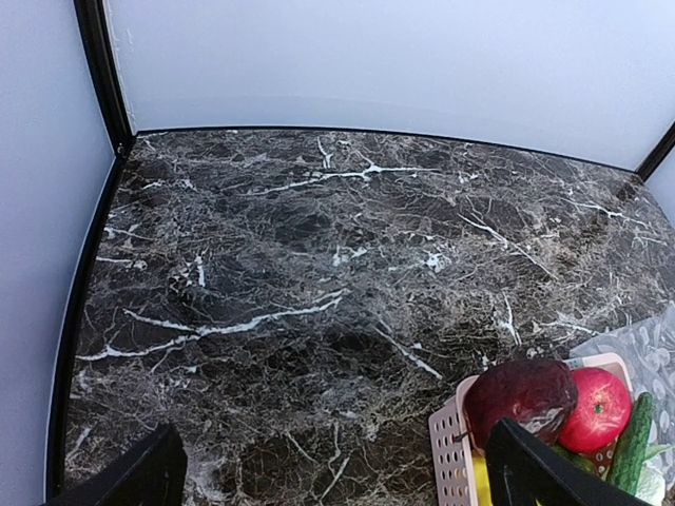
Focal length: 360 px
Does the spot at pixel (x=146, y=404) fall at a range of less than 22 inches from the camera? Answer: yes
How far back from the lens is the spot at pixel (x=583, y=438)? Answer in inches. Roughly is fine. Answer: 8 inches
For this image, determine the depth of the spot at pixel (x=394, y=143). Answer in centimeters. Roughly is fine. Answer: 54 centimeters
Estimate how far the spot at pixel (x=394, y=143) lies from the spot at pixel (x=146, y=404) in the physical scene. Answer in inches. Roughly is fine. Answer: 19 inches
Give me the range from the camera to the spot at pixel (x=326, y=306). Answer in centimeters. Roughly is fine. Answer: 37 centimeters
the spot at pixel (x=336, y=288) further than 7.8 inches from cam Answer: yes
